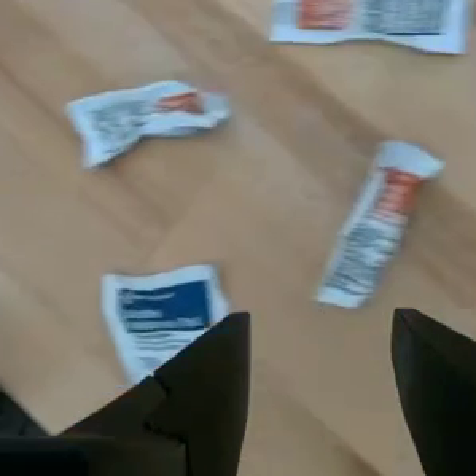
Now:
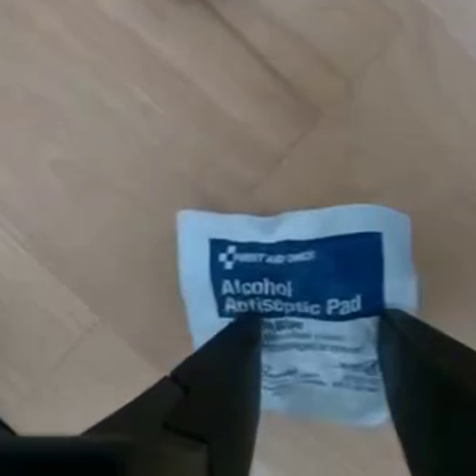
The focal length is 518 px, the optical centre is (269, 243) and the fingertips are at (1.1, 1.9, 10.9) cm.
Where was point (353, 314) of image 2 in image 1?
[196, 327]
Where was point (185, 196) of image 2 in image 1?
[108, 267]
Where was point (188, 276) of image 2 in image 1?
[108, 309]
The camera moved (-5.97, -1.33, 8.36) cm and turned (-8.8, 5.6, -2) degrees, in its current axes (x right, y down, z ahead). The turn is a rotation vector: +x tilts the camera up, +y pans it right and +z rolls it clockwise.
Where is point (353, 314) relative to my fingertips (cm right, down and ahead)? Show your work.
Same point in image 1: (196, 327)
Lens distortion: small
Without the rotation = (196, 327) rotated by (8.8, -5.6, 2) degrees = (143, 244)
Parallax in x = 143 - 353 = -210 px
Pixels from centre = 143 - 269 = -126 px
Depth = (focal length * move right - pixels from centre * move ahead) / parallax = (518 * (-5.97) - (-126) * 8.36) / (-210) = (-3092.46 - (-1053.36)) / (-210) = -2039.1 / (-210) = 9.7 cm
Right of the camera = (x - centre x) * depth / focal length = (353 - 269) * 9.7 / 518 = 1.6 cm
Down from the camera = (y - centre y) * depth / focal length = (314 - 243) * 9.7 / 518 = 1.3 cm
Offset = (right, down, depth) - fingertips = (1.6, 1.3, 9.7) - (1.1, 1.9, 10.9) = (0.5, -0.6, -1.2) cm
Between the fingers? yes
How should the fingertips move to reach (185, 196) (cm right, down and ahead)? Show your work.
Same point in image 1: (108, 267)
Lens distortion: small
Without the rotation = (108, 267) rotated by (8.8, -5.6, 2) degrees = (50, 180)
Parallax in x = 50 - 185 = -135 px
Pixels from centre = 50 - 269 = -219 px
Depth = (focal length * move right - pixels from centre * move ahead) / parallax = (518 * (-5.97) - (-219) * 8.36) / (-135) = (-3092.46 - (-1830.84)) / (-135) = -1261.62 / (-135) = 9.3 cm
Right of the camera = (x - centre x) * depth / focal length = (185 - 269) * 9.3 / 518 = -1.5 cm
Down from the camera = (y - centre y) * depth / focal length = (196 - 243) * 9.3 / 518 = -0.8 cm
Offset = (right, down, depth) - fingertips = (-1.5, -0.8, 9.3) - (1.1, 1.9, 10.9) = (-2.6, -2.7, -1.6) cm
Between the fingers? no
